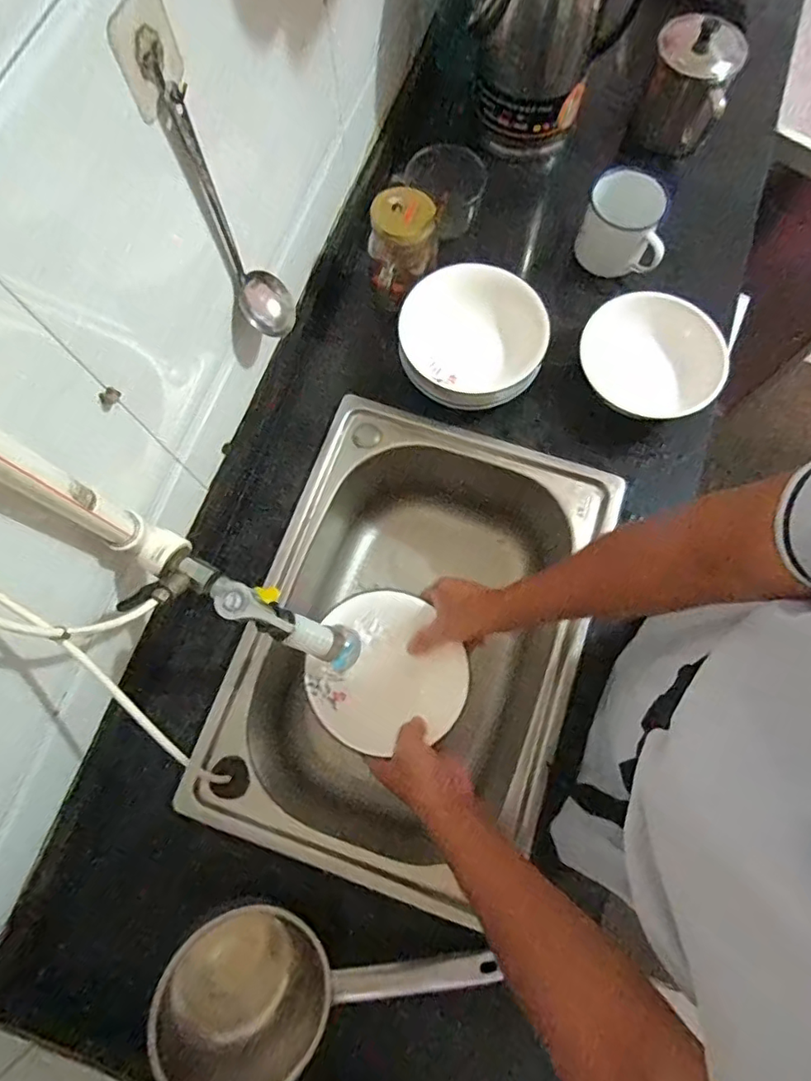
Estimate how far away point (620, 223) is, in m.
0.67
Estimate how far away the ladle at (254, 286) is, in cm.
47.1
